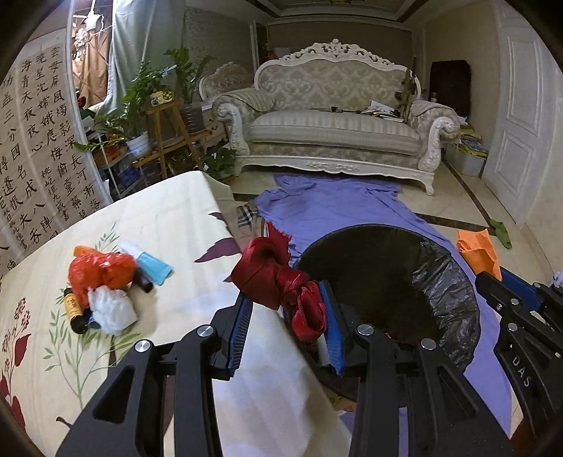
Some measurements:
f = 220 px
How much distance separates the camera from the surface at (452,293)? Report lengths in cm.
23.6
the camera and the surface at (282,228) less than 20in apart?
no
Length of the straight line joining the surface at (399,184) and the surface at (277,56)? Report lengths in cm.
454.3
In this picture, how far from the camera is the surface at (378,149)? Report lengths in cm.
132.3
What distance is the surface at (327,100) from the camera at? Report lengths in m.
1.688
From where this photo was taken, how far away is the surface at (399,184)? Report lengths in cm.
148.3
